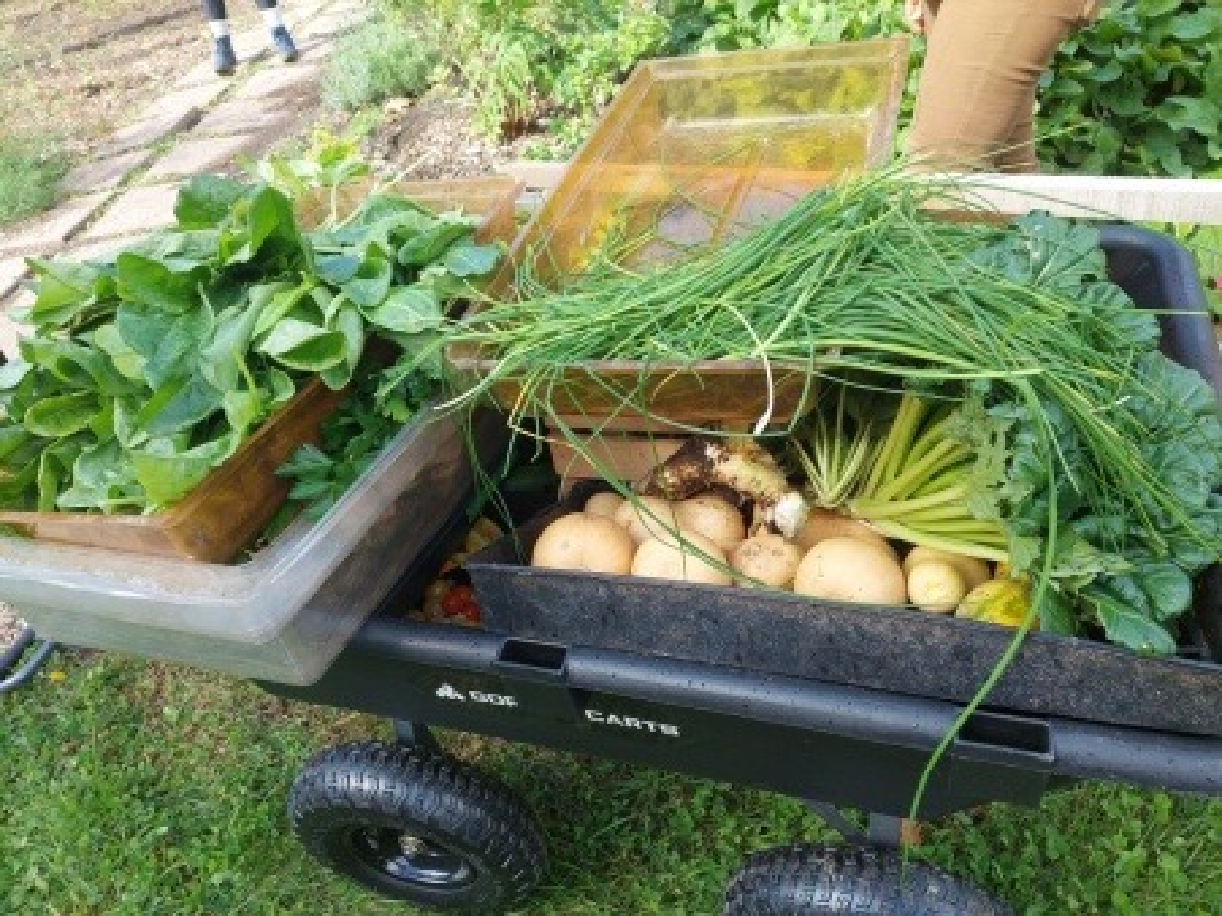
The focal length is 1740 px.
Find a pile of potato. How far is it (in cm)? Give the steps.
Pixel: (770, 556)
Edges: (548, 529), (1025, 589)
Apparent size = sqrt((1025 - 548)^2 + (589 - 529)^2) = 481 px
Physical size ≈ 49.0 cm
Depth = focal length * physical size / apparent size = 1740 * 49.0 / 481 = 177.3 cm
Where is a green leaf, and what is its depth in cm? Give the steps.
Pixel: (74, 364)
Edges: (20, 342), (134, 388)
Apparent size = sqrt((134 - 20)^2 + (388 - 342)^2) = 123 px
Physical size ≈ 12.6 cm
Depth = focal length * physical size / apparent size = 1740 * 12.6 / 123 = 178.2 cm
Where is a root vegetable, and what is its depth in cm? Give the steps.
Pixel: (732, 475)
Edges: (659, 464), (806, 502)
Apparent size = sqrt((806 - 659)^2 + (502 - 464)^2) = 152 px
Physical size ≈ 15.9 cm
Depth = focal length * physical size / apparent size = 1740 * 15.9 / 152 = 182.0 cm
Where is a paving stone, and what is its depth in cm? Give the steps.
Pixel: (199, 155)
Edges: (144, 174), (261, 139)
Apparent size = sqrt((261 - 144)^2 + (174 - 139)^2) = 122 px
Physical size ≈ 30.9 cm
Depth = focal length * physical size / apparent size = 1740 * 30.9 / 122 = 440.7 cm
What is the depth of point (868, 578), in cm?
171.2
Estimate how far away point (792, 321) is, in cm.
166.9
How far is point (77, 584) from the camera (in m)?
1.722
